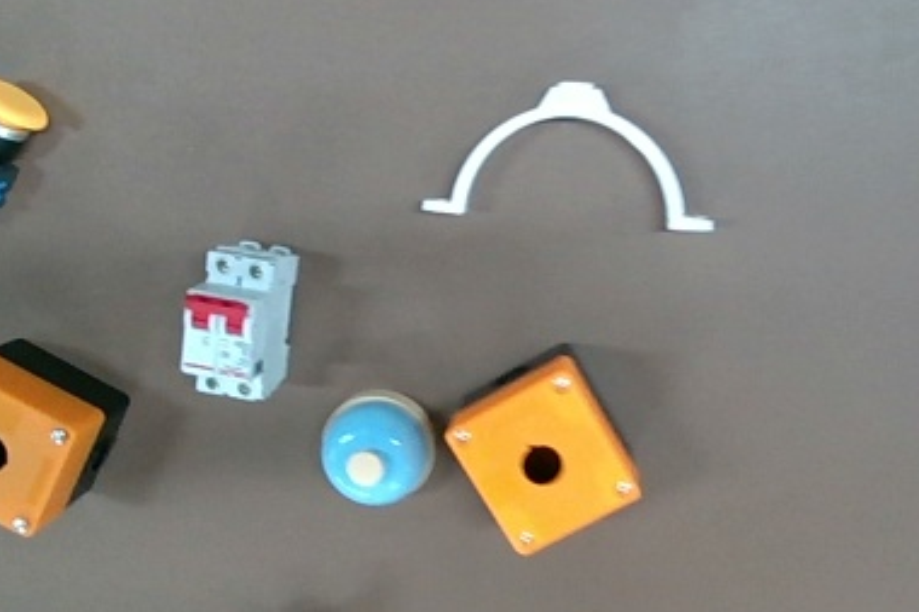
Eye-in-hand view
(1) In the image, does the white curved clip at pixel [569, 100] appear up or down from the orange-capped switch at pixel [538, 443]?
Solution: up
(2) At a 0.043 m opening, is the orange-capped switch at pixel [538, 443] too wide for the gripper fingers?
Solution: yes
